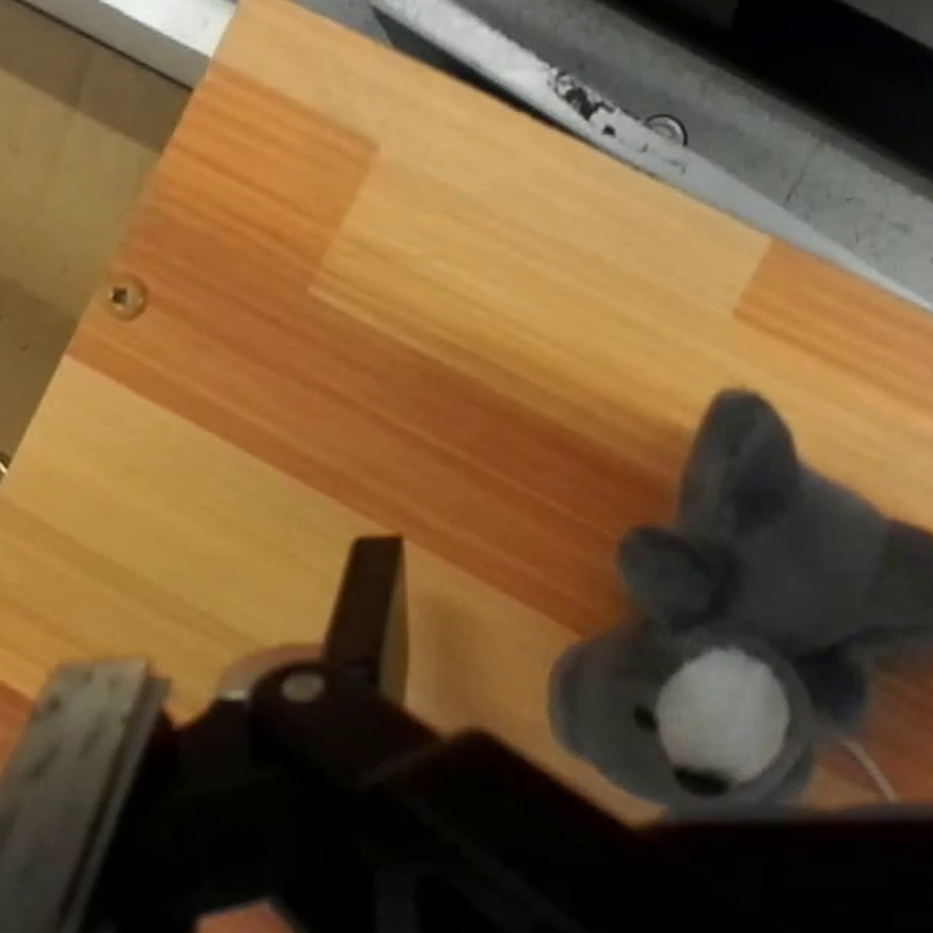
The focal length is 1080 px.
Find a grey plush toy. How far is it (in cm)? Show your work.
Pixel: (784, 584)
Edge pixels: (630, 790), (858, 495)
Apparent size = sqrt((858 - 630)**2 + (790 - 495)**2) = 373 px
Real size ~ 6.1 cm
Depth = focal length * real size / apparent size = 1080 * 6.1 / 373 = 17.7 cm
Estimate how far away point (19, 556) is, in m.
0.21
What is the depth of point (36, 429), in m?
0.21
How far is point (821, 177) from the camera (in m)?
0.81
